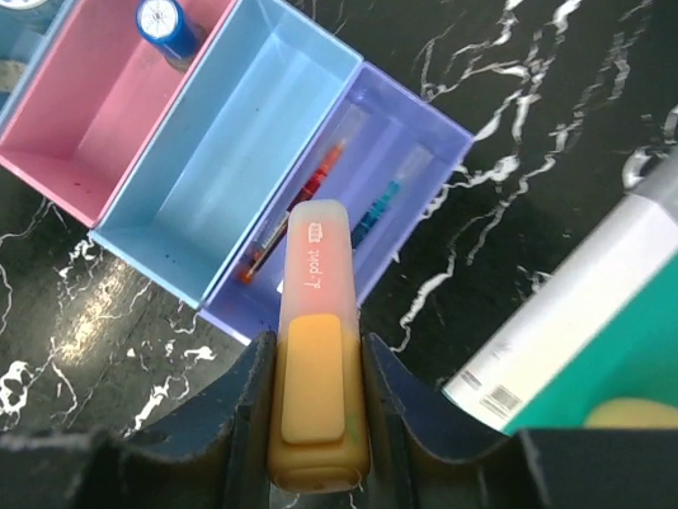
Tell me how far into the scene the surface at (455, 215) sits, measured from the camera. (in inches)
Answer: about 13.8 inches
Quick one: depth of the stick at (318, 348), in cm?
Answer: about 12.8 centimeters
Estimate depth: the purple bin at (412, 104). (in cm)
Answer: about 28.4 centimeters
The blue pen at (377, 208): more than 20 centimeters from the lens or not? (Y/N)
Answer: Y
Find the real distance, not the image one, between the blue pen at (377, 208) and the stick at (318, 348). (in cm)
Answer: about 22.0 centimeters
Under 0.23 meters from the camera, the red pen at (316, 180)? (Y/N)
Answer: N
